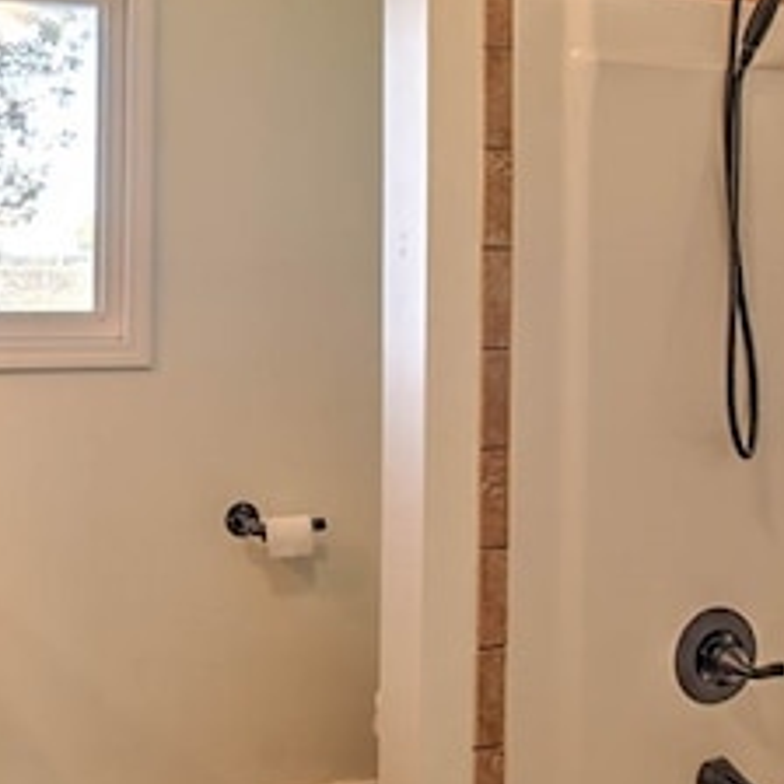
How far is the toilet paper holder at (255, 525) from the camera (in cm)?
238.1
